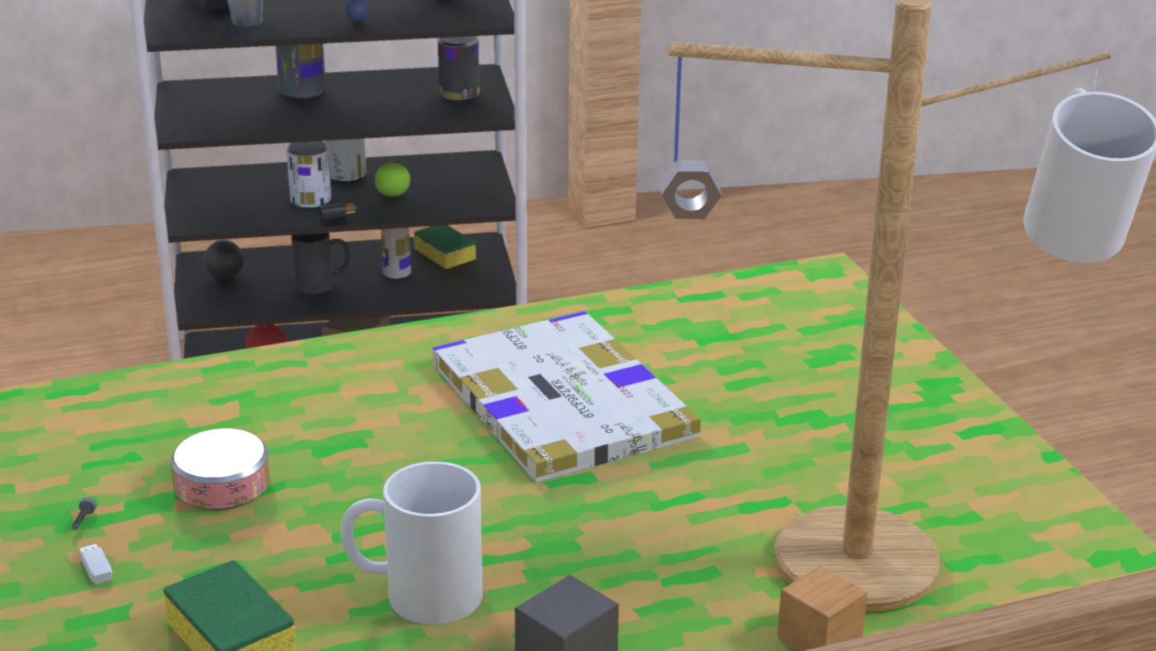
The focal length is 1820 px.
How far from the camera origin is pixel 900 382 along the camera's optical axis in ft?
5.869

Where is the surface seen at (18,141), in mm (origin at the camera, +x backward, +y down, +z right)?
(-3941, -398, -1213)

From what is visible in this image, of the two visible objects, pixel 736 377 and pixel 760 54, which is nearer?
pixel 760 54

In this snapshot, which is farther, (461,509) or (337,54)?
(337,54)

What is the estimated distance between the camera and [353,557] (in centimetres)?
146.5

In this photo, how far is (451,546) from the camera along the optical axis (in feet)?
4.656

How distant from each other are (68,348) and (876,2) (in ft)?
6.322

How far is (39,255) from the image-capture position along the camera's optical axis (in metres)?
3.936

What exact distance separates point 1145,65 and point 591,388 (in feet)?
9.772

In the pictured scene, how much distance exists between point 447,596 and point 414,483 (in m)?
0.096

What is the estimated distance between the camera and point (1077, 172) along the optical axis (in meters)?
1.290

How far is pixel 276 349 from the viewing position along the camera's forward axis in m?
1.834

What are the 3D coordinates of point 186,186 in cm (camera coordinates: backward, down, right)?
(-338.3, -25.9, -73.0)

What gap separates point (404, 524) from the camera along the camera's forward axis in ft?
4.629

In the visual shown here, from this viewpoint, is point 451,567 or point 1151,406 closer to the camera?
point 451,567

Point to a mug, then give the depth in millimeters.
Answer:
[1086, 185], 1293 millimeters

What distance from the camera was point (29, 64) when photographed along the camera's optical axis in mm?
3863

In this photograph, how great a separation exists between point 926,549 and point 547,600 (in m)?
0.339
